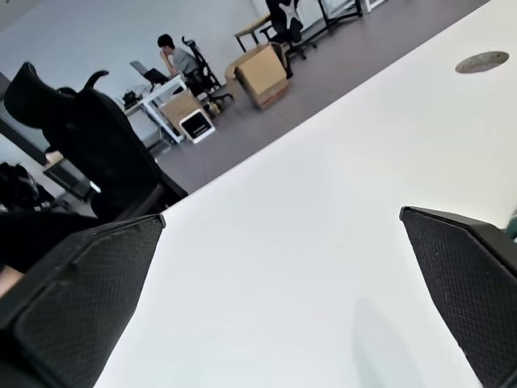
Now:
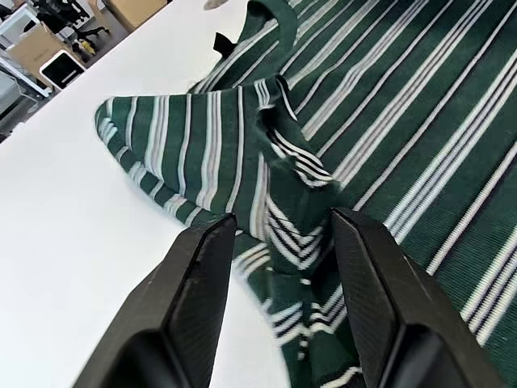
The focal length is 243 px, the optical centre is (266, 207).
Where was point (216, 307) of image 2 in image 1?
on the gripper
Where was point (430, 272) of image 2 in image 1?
out of view
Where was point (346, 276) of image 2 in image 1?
on the gripper
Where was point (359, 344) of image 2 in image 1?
on the gripper
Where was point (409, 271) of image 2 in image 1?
on the gripper
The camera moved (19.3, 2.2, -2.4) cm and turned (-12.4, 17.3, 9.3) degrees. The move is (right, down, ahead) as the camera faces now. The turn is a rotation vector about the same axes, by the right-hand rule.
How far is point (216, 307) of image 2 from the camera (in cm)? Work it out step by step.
Same point in image 1: it moves with the camera, so can't triangulate
Estimated depth ≈ 7.5 cm
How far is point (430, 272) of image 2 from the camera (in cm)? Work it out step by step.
Same point in image 1: out of view, so can't triangulate
Estimated depth ≈ 9.9 cm
